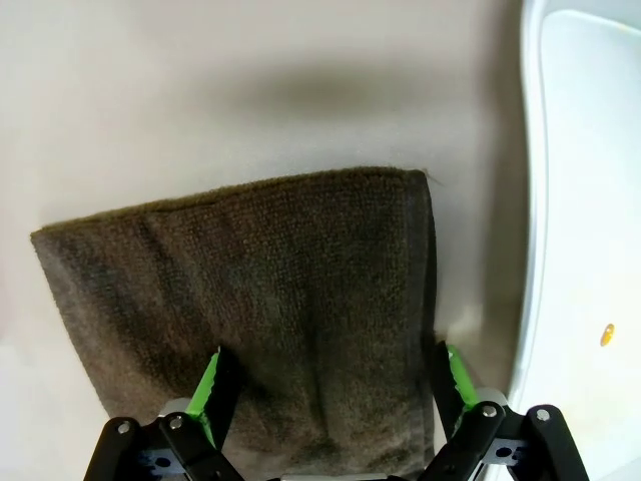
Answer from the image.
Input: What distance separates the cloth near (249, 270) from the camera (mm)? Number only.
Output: 128
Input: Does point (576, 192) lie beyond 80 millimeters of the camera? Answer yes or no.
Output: yes
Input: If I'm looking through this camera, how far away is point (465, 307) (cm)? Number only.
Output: 14.2
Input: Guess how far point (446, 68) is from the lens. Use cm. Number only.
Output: 11.5
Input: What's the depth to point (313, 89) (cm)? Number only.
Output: 11.8
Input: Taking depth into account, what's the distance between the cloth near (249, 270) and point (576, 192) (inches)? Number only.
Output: 5.3
